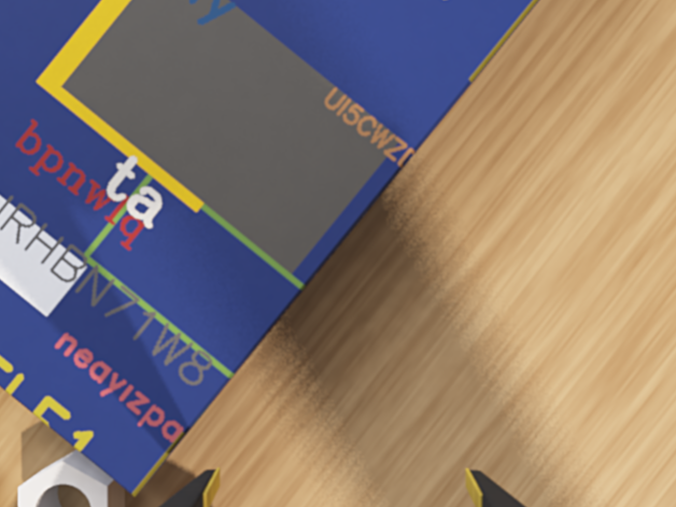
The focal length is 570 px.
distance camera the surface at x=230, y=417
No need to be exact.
approx. 7 in
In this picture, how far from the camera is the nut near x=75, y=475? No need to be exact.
approx. 6 in
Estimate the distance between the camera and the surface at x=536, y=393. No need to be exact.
approx. 7 in
